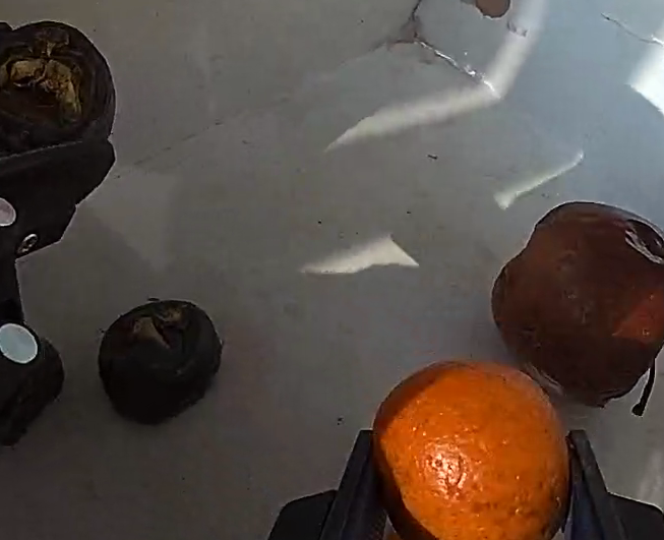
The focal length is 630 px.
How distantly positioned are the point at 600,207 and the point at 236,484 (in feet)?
0.471

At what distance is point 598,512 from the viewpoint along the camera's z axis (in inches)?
3.18

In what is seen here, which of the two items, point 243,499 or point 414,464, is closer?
point 414,464

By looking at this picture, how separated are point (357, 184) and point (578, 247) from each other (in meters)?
0.106

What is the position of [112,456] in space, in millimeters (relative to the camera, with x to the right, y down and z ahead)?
(-72, 57, 184)

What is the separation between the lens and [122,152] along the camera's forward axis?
24.2 cm

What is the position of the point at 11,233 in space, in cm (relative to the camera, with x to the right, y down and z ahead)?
(-5.7, -0.7, 10.1)

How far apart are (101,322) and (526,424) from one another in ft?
0.534

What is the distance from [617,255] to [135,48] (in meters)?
0.179

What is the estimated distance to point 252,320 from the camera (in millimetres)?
217

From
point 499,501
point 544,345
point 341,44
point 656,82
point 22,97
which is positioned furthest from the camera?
point 341,44

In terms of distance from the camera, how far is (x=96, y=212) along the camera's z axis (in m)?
0.236

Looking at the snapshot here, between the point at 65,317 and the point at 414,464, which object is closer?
the point at 414,464

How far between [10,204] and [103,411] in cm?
10.3

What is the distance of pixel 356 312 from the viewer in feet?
0.733

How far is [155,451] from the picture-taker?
18.7 cm

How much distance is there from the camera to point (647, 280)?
0.167 meters

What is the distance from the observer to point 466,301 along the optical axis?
9.08 inches

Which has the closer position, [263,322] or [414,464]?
[414,464]

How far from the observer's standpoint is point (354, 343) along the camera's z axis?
0.216 m

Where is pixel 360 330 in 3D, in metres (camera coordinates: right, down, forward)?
(0.010, 0.021, 0.219)

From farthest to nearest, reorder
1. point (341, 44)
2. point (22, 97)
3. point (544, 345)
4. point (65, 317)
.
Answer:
1. point (341, 44)
2. point (65, 317)
3. point (544, 345)
4. point (22, 97)

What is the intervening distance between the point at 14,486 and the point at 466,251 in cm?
18.7
